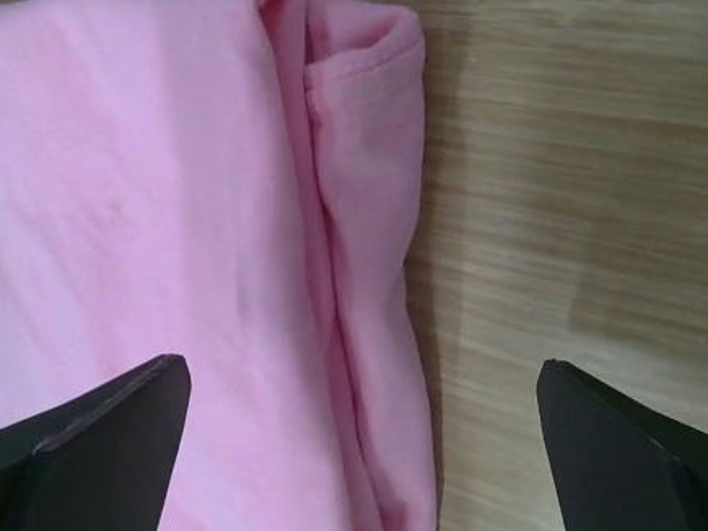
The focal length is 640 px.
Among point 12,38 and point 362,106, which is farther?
point 12,38

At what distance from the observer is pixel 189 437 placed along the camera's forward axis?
0.200 m

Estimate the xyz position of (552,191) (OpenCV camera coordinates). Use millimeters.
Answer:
(46, -17, 149)

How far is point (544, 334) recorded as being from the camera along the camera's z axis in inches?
6.41

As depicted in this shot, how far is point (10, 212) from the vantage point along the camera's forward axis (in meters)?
0.209

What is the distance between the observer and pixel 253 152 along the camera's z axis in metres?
0.142

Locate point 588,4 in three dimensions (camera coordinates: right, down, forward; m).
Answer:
(0.048, -0.053, 0.131)

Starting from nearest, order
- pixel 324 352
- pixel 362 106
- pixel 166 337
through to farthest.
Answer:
1. pixel 362 106
2. pixel 324 352
3. pixel 166 337

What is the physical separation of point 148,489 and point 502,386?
0.318ft

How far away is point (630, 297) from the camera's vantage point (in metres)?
0.148

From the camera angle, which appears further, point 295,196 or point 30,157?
point 30,157

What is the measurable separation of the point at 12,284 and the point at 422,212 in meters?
0.149

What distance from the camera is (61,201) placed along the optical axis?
0.194 meters

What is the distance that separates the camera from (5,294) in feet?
0.749

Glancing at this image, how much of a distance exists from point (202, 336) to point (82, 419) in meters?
0.081

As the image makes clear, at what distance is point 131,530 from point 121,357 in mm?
100

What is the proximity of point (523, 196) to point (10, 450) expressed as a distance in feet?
0.385

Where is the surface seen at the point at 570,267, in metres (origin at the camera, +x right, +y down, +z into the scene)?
(0.052, 0.001, 0.153)

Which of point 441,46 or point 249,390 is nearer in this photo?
point 441,46

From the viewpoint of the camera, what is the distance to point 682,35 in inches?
4.88

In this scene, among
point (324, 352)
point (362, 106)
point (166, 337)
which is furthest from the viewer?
point (166, 337)

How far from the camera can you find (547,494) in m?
0.180

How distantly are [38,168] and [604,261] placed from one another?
0.533ft
